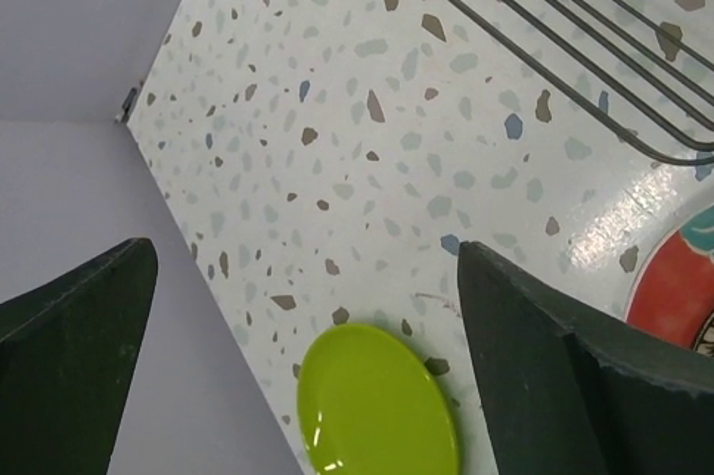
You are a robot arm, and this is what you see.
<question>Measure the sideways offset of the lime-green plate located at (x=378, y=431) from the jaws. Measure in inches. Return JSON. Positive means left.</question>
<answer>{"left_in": -1.5}</answer>
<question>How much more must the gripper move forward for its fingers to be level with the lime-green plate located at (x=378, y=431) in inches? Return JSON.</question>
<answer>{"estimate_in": 1.9}</answer>
